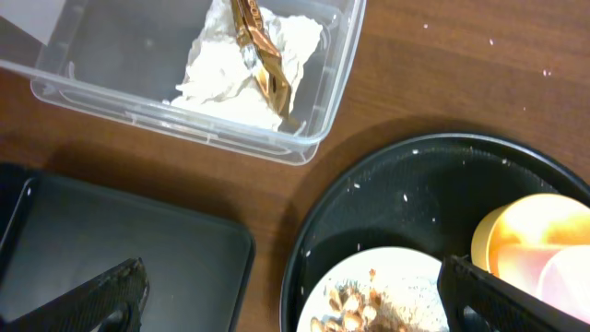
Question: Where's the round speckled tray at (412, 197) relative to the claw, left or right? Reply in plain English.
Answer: The round speckled tray at (412, 197)? right.

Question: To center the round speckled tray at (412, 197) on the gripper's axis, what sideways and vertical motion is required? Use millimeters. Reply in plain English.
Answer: Go 125 mm right and 99 mm down.

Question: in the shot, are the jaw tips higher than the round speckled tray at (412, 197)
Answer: No.

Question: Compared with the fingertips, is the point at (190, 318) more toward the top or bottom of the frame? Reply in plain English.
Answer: The point at (190, 318) is nearer the bottom of the frame than the fingertips.

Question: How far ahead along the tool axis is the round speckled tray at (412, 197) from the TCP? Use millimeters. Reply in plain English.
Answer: Around 203 mm to go.

